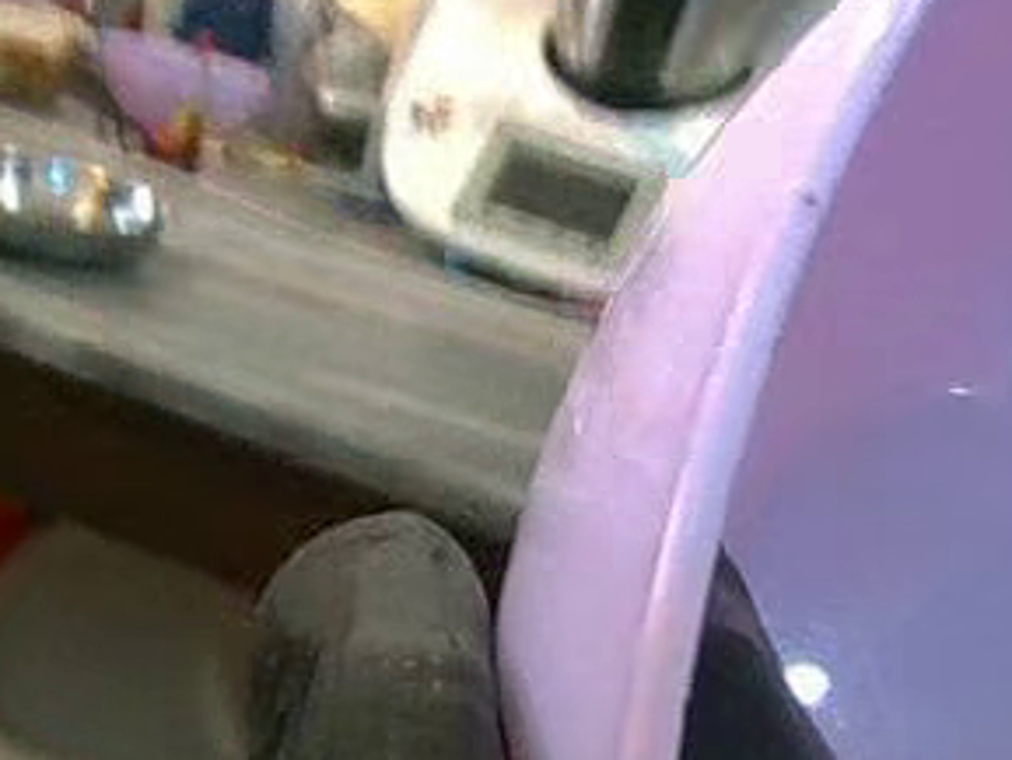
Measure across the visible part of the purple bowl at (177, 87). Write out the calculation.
Actual size ≈ 13.1 cm
Endpoints: (102, 75), (268, 103)
Apparent size = √((268 - 102)² + (103 - 75)²) = 168 px
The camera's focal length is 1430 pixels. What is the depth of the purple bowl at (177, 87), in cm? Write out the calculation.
Depth = focal length × actual size / apparent size = 1430 × 13.1 / 168 = 111.5 cm
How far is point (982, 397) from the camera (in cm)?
12.4
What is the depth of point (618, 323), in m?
0.081
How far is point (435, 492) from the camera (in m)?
0.550
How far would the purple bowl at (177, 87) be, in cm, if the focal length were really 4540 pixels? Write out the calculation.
Depth = focal length × actual size / apparent size = 4540 × 13.1 / 168 = 354.0 cm
